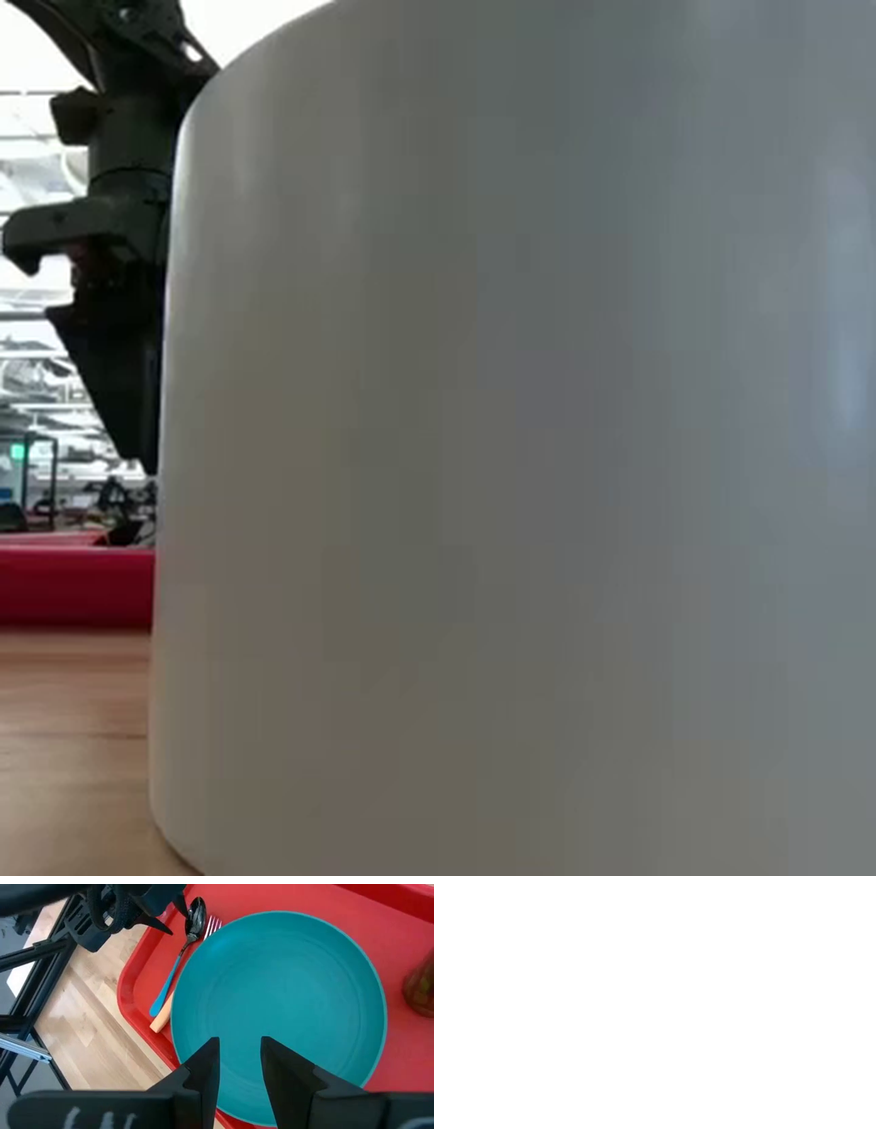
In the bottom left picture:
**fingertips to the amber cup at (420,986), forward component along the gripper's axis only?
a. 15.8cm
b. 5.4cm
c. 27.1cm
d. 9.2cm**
d.

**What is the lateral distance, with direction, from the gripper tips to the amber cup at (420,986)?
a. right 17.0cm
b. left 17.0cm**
a.

